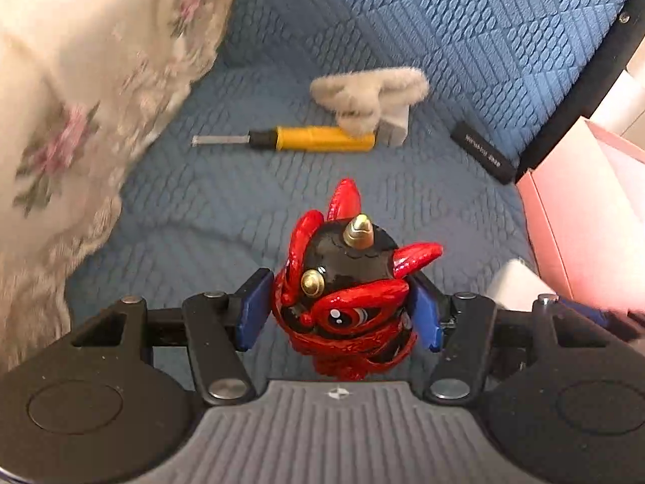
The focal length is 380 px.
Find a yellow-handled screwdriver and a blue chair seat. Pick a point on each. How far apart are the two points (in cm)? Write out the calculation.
Yellow-handled screwdriver: at (311, 139), depth ≈ 31.8 cm
Blue chair seat: at (221, 206), depth ≈ 26.4 cm
Gap across the image ≈ 8.2 cm
Depth gap = 31.8 − 26.4 = 5.4 cm
Straight-line distance = √(gap across the image² + depth gap²) = √(8.2² + 5.4²) = 9.8 cm
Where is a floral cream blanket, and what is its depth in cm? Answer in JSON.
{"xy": [55, 50], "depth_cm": 13.8}
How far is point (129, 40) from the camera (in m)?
0.201
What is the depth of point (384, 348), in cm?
13.3
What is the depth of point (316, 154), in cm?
32.8
